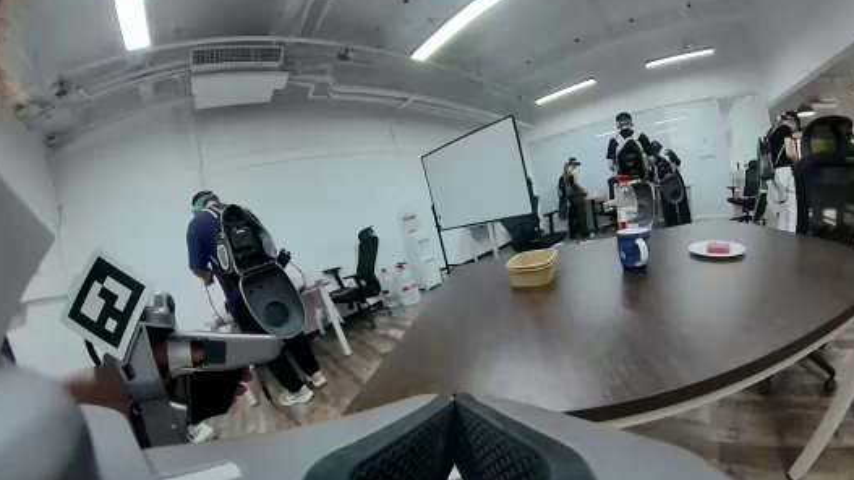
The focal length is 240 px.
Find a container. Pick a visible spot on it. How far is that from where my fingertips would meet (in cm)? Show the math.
Where the fingertips would meet: at (441, 381), depth ≈ 10.7 cm
Container: at (533, 270), depth ≈ 58.6 cm
Forward = object depth - fingertip depth = 58.6 - 10.7 = 47.9 cm
Right of the fingertips ≈ 19.6 cm
Down from the fingertips ≈ -4.2 cm
Total distance = sqrt(forward^2 + right^2 + down^2) = sqrt(47.9^2 + 19.6^2 + (-4.2)^2) = 51.9 cm
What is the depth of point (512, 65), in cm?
453.0
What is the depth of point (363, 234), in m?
3.026
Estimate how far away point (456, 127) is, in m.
4.759
